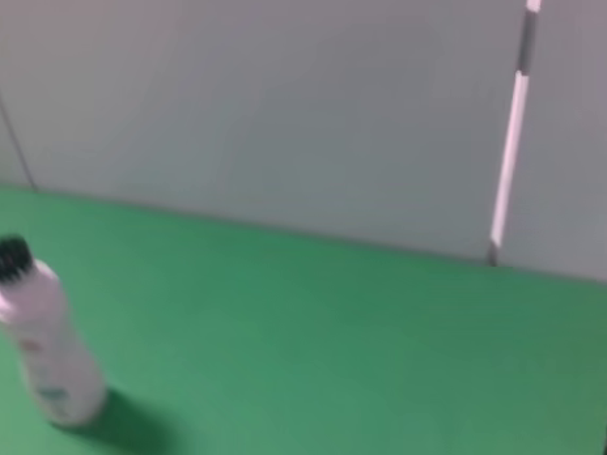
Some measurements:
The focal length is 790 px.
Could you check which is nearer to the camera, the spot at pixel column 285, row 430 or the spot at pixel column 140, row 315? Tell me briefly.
the spot at pixel column 285, row 430
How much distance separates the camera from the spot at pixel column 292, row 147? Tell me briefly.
Around 0.559 m.
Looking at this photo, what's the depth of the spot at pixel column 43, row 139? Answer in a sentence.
I'd estimate 0.644 m.
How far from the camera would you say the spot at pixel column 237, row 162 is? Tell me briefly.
Roughly 0.588 m.
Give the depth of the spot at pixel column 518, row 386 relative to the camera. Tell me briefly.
Approximately 0.494 m.
